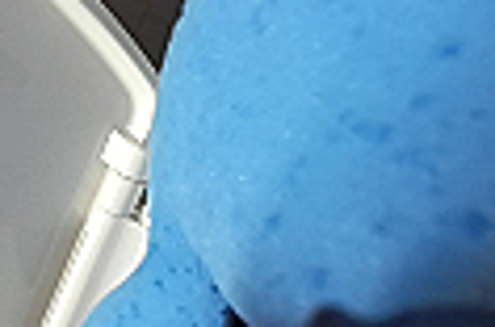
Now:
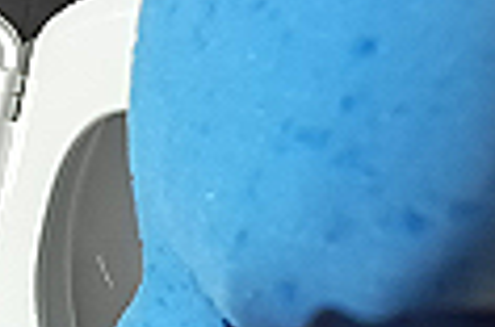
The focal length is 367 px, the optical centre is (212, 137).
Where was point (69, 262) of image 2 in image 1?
out of view
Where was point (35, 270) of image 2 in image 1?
out of view
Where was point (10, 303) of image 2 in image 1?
out of view
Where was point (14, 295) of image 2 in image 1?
out of view
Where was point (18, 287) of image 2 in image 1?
out of view
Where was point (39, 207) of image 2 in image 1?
out of view
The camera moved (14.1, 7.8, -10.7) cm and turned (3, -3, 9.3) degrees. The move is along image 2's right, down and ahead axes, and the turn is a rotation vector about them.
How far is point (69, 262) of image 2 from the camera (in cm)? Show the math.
Same point in image 1: out of view, so can't triangulate
Depth by eye ≈ 34.7 cm
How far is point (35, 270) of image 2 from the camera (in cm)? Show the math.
Same point in image 1: out of view, so can't triangulate
Depth by eye ≈ 30.9 cm
